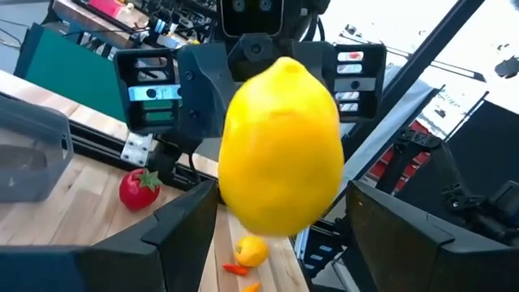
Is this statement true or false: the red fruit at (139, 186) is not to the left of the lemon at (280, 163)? false
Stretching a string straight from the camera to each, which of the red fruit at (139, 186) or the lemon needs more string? the red fruit
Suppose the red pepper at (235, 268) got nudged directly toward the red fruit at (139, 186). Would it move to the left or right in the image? left
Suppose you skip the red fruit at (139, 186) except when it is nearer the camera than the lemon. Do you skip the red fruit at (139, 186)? yes
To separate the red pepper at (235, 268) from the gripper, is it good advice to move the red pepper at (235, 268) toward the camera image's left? yes
